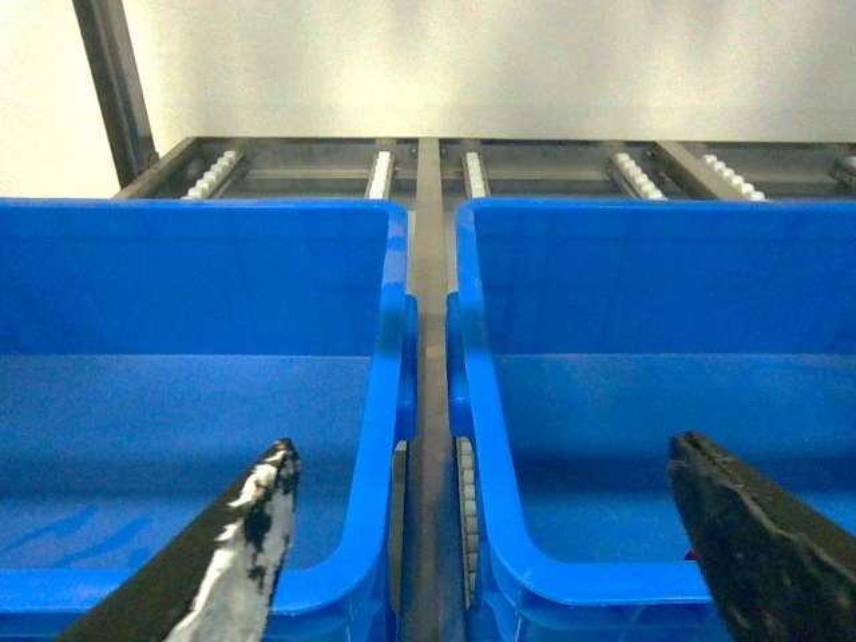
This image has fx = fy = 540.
[request] Aligning with the blue box at (602, 583). Lateral correction? Vertical correction?
(A) right 4.6cm, then up 9.3cm (B) left 4.6cm, then down 9.3cm (C) left 4.6cm, then up 9.3cm (D) right 4.6cm, then down 9.3cm
[reply] D
[request] Measured only along the gripper's pointing direction, how far away from the fingertips is the blue box at (602, 583)?
(A) 3.8cm (B) 8.1cm
[reply] A
